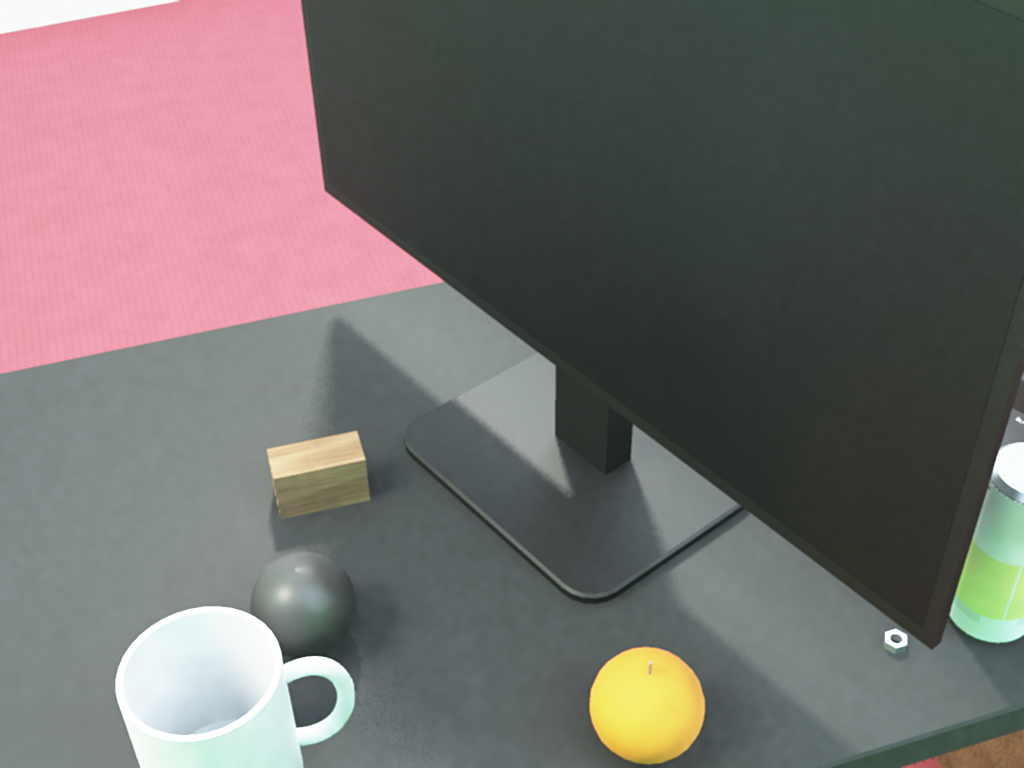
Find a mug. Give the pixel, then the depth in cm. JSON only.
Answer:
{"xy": [215, 690], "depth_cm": 82.5}

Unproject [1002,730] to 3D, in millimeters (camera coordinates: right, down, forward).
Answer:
(306, 216, 862)

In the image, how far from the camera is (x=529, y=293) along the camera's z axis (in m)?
0.941

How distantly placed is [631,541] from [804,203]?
324 millimetres

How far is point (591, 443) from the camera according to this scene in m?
0.985

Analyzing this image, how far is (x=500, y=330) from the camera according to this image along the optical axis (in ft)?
3.706

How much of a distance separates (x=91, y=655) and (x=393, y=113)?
1.380 ft

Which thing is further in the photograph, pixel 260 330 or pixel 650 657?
pixel 260 330

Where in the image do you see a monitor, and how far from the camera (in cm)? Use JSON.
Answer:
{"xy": [705, 266], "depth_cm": 77.8}

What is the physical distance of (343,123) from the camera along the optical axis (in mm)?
1045

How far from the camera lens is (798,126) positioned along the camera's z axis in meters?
0.673

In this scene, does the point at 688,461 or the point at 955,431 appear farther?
the point at 688,461

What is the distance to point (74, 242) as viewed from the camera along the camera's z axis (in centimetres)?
273.6

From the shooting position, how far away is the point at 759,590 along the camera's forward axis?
92.1cm

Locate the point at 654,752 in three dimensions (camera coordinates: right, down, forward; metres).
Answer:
(0.082, 0.211, 0.791)

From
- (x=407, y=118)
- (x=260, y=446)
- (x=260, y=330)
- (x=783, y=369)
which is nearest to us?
(x=783, y=369)

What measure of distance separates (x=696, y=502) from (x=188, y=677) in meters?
0.367

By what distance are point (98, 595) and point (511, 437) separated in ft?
1.016

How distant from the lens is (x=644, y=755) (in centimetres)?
79.3
